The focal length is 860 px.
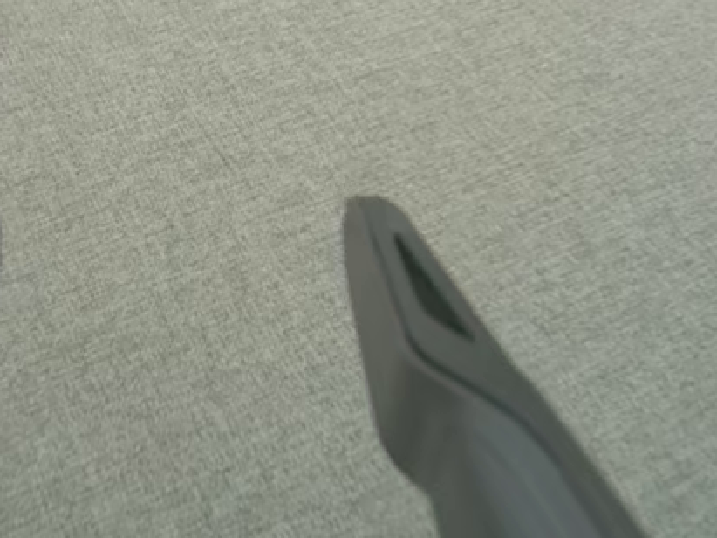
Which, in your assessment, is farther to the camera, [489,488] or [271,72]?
[271,72]

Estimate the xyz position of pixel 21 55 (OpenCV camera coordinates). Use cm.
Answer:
(-9.0, -5.7, 21.7)

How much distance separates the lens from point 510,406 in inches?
3.27

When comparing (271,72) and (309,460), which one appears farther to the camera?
(271,72)

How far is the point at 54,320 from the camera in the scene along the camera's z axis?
0.176 metres

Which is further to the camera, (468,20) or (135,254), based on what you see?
(468,20)

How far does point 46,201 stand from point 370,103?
88 millimetres

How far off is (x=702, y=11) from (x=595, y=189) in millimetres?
92

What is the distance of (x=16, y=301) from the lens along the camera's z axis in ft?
0.579

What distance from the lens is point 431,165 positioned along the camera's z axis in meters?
0.221

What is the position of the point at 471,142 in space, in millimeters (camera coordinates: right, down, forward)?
(27, -32, 228)

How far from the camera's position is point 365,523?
0.172m

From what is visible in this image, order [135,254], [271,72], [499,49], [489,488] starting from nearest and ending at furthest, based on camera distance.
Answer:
1. [489,488]
2. [135,254]
3. [271,72]
4. [499,49]

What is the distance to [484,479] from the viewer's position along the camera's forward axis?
0.079 meters

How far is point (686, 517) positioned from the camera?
0.189 metres

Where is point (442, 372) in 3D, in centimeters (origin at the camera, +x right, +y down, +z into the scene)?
(0.7, 1.0, 8.7)

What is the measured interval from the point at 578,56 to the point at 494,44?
0.023 m

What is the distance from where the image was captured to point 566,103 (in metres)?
0.243

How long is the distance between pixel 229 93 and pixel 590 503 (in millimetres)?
167

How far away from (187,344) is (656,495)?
0.094m

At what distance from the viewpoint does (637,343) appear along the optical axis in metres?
0.205

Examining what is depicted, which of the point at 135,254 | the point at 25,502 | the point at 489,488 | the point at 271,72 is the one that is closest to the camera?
the point at 489,488
